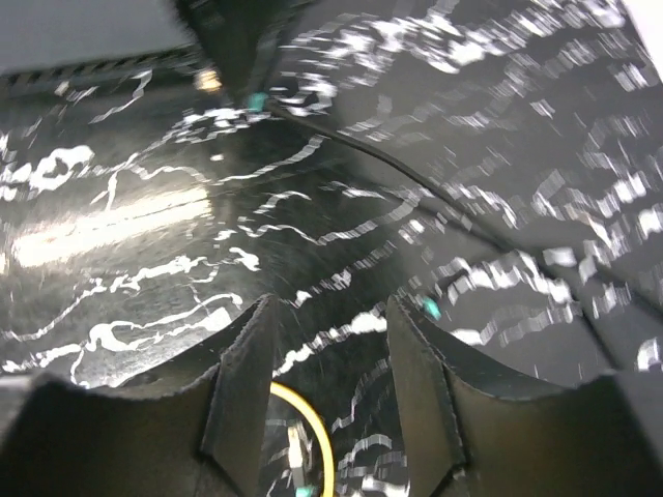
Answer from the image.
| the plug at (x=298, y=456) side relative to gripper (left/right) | left |
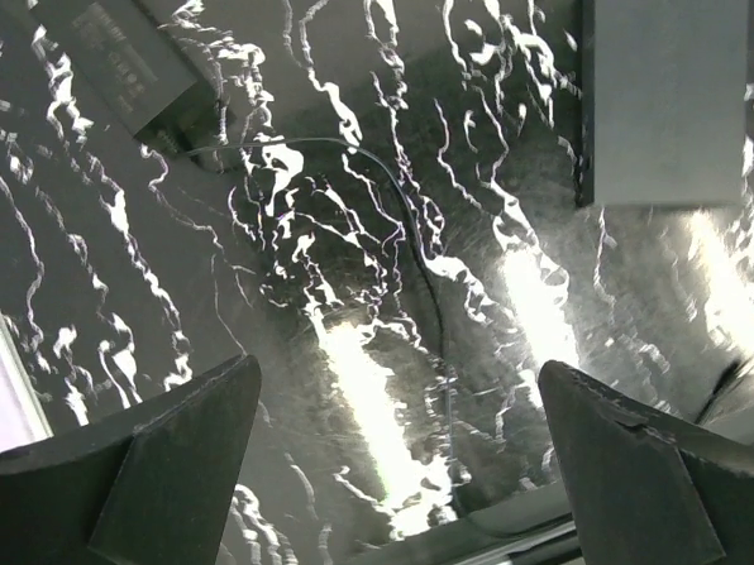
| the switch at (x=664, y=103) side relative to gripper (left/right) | right |
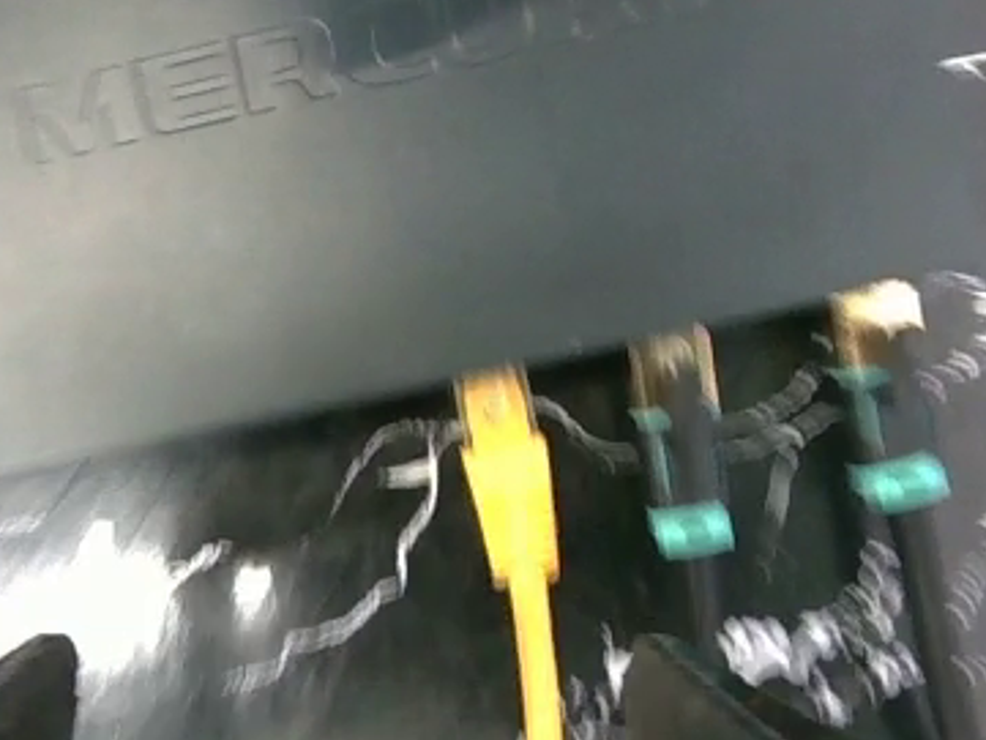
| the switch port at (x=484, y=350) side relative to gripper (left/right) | right |
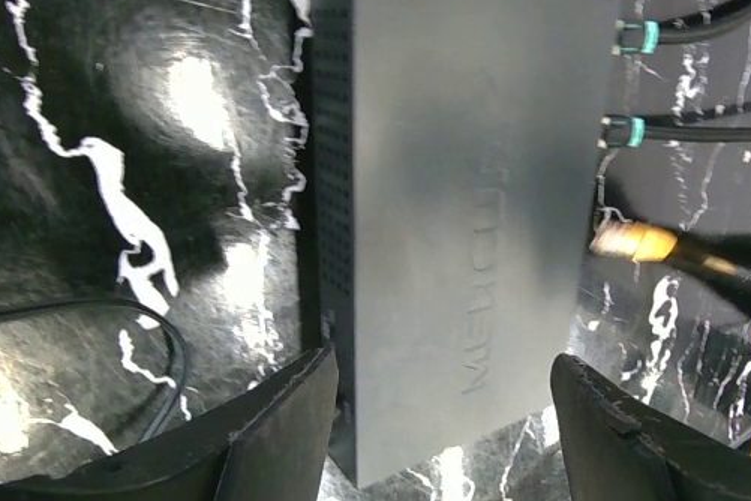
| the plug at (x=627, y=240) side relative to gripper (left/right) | right |
